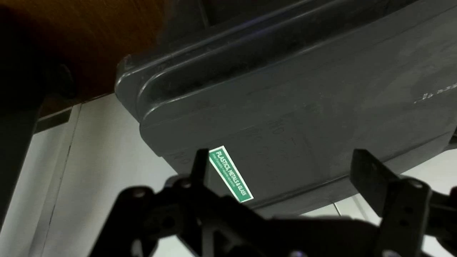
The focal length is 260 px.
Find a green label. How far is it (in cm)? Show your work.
Position in the image: (230, 173)
Endpoints: (222, 179), (238, 170)
Apparent span = sqrt((238 - 222)^2 + (179 - 170)^2) = 18 px
Physical span: about 3.3 cm
Distance from the camera = focal length * physical span / apparent span = 260 * 3.3 / 18 = 47.7 cm
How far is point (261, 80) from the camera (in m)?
0.325
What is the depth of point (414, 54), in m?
0.354
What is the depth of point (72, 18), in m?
0.941
